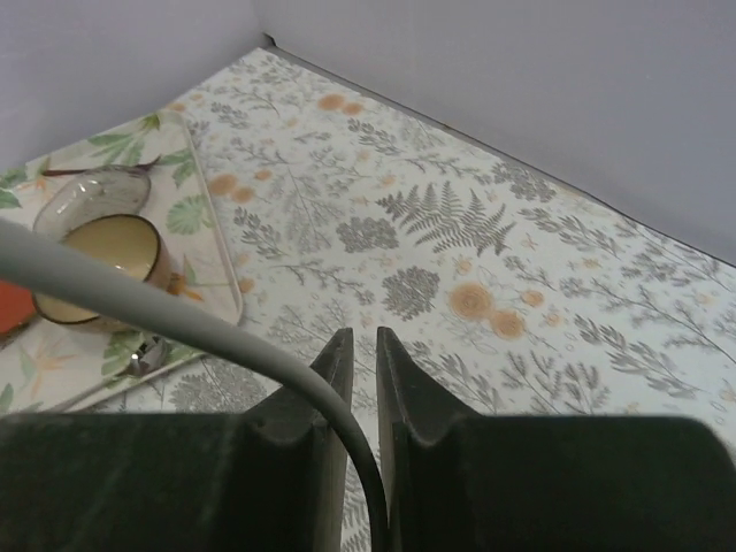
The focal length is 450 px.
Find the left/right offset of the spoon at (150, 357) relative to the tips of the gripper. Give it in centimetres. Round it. left by 21cm
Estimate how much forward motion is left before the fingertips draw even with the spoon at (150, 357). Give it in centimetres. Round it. 14cm
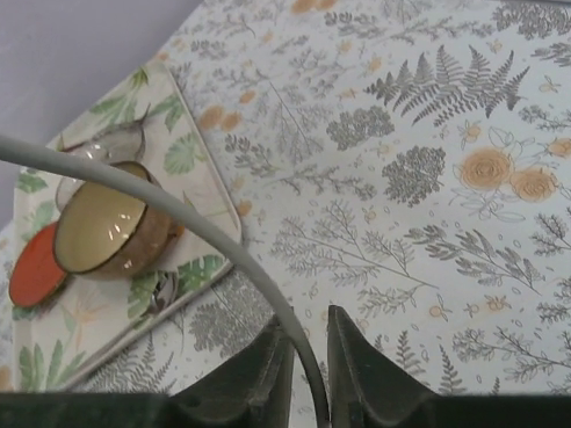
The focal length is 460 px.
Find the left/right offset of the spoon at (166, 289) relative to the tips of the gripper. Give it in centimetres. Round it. left by 15cm
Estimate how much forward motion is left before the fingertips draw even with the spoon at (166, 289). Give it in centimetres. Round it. 19cm
